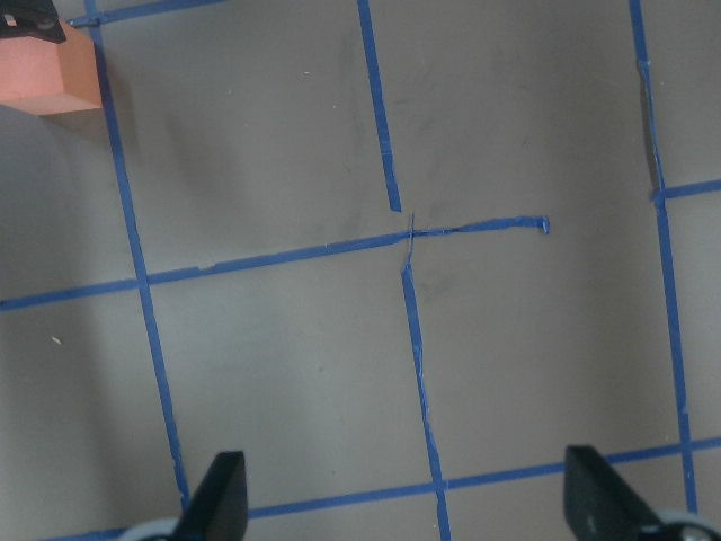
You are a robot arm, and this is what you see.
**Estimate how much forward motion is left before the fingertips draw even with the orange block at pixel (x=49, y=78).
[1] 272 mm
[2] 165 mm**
[1]

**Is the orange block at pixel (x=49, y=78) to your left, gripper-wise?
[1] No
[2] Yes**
[2]

